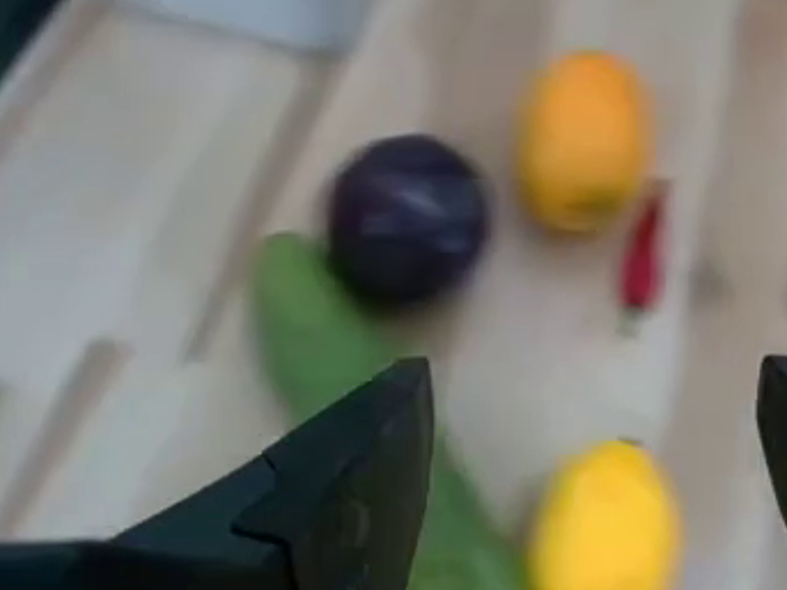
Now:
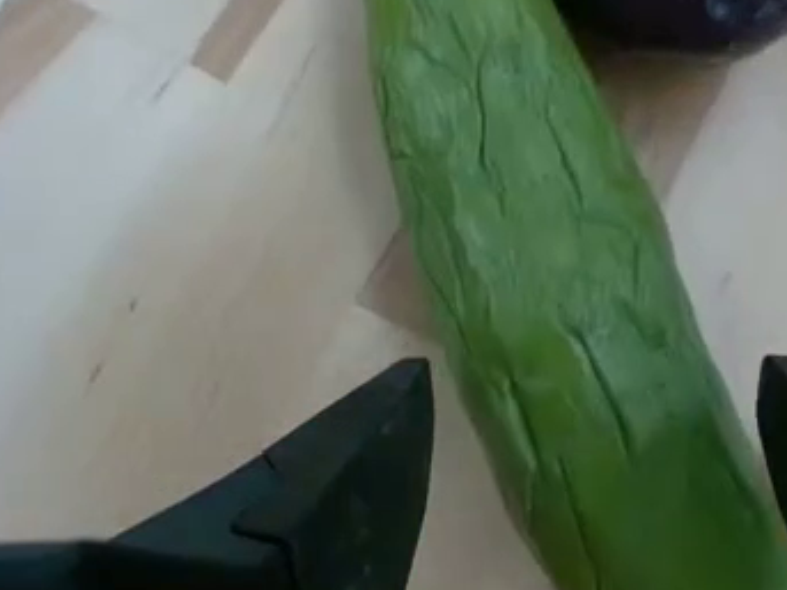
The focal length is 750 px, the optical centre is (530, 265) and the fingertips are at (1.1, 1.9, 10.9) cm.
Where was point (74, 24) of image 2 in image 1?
[122, 357]
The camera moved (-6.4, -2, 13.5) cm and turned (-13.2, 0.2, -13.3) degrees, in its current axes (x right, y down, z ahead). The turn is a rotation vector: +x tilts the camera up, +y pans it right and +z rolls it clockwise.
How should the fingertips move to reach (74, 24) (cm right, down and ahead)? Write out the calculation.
Match in image 1: (122, 357)
Lens distortion: small
With the camera's turn undone = (122, 357) rotated by (13.2, -0.2, 13.3) degrees = (123, 87)
Parallax in y = 87 - 24 = 63 px
Pixels from centre = 87 - 265 = -178 px
Depth = (focal length × move down - pixels from centre × move ahead) / parallax = (750 × (-2) - (-178) × 13.5) / 63 = (-1500 - (-2403)) / 63 = 903 / 63 = 14.3 cm
Right of the camera = (x - centre x) × depth / focal length = (74 - 530) × 14.3 / 750 = -8.7 cm
Down from the camera = (y - centre y) × depth / focal length = (24 - 265) × 14.3 / 750 = -4.6 cm
Offset = (right, down, depth) - fingertips = (-8.7, -4.6, 14.3) - (1.1, 1.9, 10.9) = (-9.8, -6.5, 3.4) cm
Between the fingers? no
